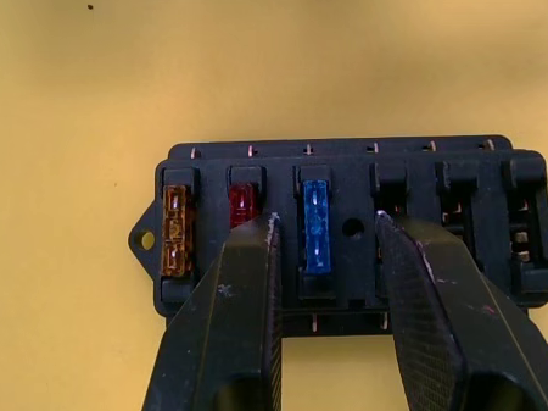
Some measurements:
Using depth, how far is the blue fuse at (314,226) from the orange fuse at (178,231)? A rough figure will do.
3 centimeters.

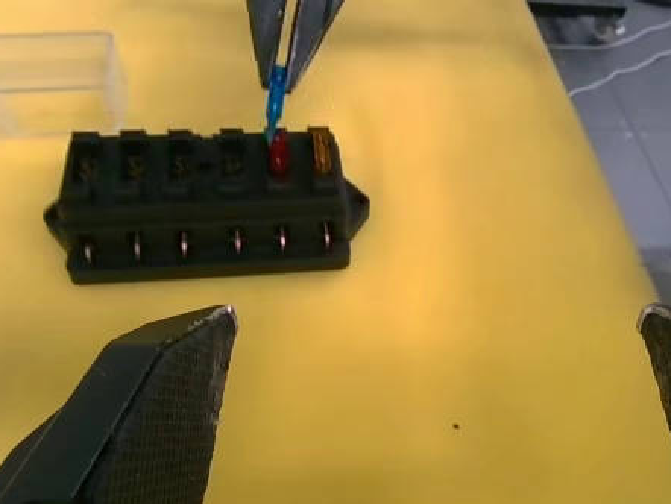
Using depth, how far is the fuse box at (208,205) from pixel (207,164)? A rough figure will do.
2 centimeters.

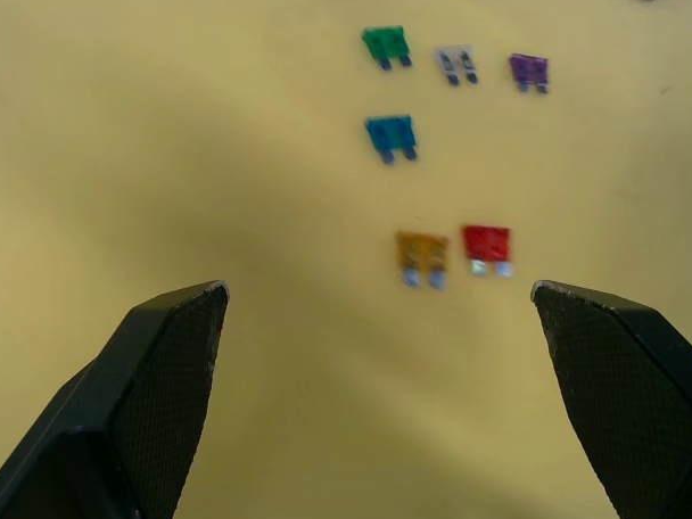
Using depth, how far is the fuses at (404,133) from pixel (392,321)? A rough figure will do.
8 centimeters.

